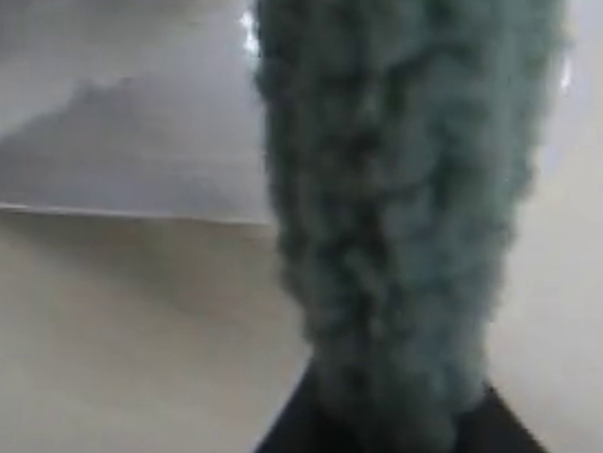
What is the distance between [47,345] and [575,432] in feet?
0.334

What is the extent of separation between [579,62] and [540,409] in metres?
0.067

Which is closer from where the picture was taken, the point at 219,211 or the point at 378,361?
the point at 378,361

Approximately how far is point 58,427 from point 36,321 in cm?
1.9

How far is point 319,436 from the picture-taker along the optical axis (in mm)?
95

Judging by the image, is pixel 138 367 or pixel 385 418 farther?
pixel 138 367

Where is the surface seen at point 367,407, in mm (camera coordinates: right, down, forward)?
(6, 16, 99)

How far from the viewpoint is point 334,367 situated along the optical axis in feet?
0.336

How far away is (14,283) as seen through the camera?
18.8cm

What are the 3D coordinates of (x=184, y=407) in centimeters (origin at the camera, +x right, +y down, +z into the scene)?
(-2.1, 3.2, 19.6)

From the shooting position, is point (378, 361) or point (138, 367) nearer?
point (378, 361)

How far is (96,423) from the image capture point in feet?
0.636

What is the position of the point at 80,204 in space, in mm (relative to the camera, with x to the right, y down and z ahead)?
(-38, -4, 189)

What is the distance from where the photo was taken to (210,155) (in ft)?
0.627

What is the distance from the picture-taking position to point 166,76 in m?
0.187

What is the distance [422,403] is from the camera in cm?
9.8

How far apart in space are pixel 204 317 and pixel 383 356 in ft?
0.328

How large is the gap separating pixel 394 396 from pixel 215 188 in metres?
0.099

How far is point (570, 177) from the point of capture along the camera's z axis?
206mm

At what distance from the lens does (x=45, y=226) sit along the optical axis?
0.188 m

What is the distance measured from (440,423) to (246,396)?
0.106 metres
